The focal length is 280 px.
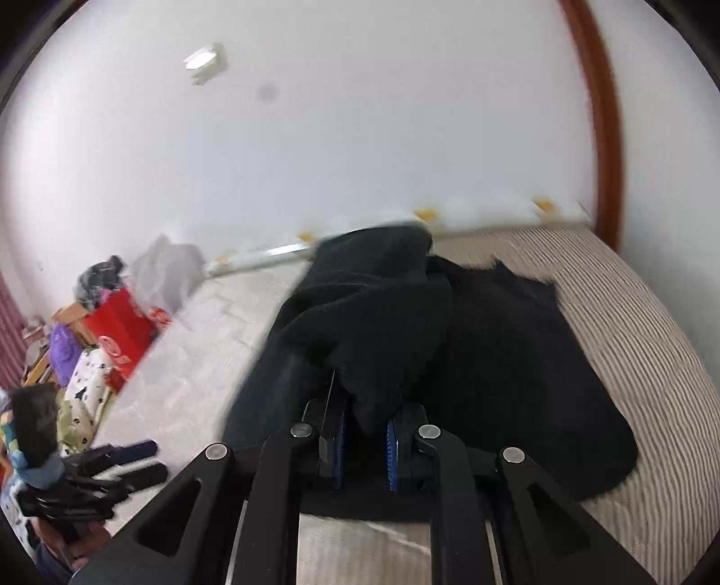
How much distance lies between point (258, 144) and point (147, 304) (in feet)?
1.739

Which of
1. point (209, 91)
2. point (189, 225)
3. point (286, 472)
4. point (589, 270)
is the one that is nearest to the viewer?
point (286, 472)

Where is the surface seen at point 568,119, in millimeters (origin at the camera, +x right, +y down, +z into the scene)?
(431, -397, 370)

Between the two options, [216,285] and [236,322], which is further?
[216,285]

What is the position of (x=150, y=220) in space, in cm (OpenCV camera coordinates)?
(-62.9, -25.2, 61.0)

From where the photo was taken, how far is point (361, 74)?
0.396 m

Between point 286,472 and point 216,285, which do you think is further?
point 216,285

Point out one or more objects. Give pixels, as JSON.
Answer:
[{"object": "red bag", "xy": [124, 335]}, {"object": "black garment", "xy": [495, 360]}]

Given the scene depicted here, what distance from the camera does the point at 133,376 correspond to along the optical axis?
39.4 cm

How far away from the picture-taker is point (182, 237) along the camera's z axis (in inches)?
25.12

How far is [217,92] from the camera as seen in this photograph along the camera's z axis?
41.5 centimetres

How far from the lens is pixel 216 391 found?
1.076ft

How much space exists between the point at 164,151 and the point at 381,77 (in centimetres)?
55.6

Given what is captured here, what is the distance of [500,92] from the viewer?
377mm

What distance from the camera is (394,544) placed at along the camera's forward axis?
151 mm

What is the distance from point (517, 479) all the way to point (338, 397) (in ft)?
0.203

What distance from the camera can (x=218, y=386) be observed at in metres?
0.334

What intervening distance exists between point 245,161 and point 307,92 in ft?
0.670
